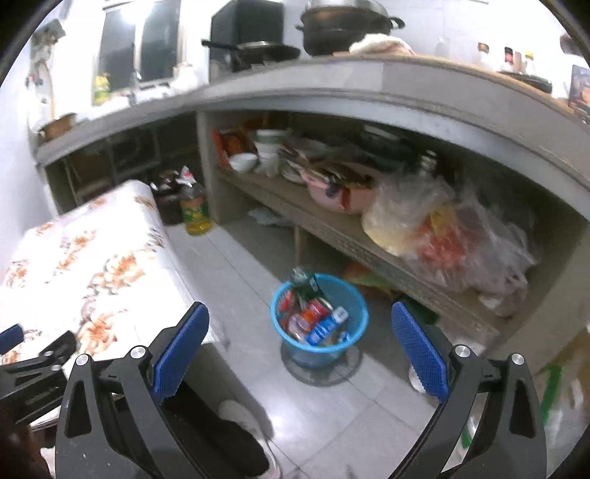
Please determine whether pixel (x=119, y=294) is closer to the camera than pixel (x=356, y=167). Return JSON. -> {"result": true}
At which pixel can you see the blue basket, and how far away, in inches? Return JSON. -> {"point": [320, 321], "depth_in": 21.6}
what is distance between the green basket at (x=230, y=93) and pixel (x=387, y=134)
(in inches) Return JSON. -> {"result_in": null}
